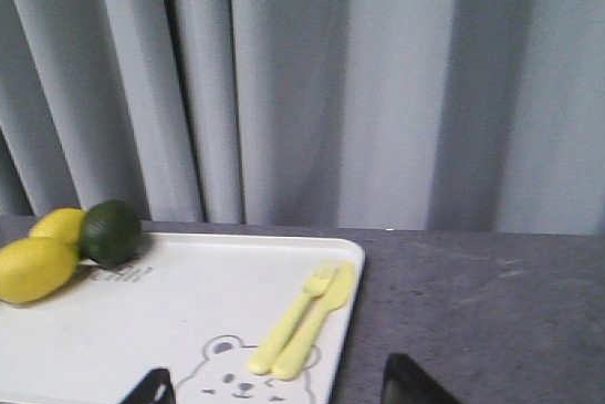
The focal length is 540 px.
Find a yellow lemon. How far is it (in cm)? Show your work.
Position in the image: (28, 268)
Endpoints: (21, 239), (41, 296)
Span in the image = sqrt((41 - 21)^2 + (296 - 239)^2) = 60 px
Actual span ≈ 6.2 cm
Distance = focal length * actual span / span in the image = 540 * 6.2 / 60 = 55.8 cm
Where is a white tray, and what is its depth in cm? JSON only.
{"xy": [190, 309], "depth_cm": 53.4}
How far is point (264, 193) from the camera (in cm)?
65.9
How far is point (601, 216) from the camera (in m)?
0.569
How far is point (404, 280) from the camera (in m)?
0.539
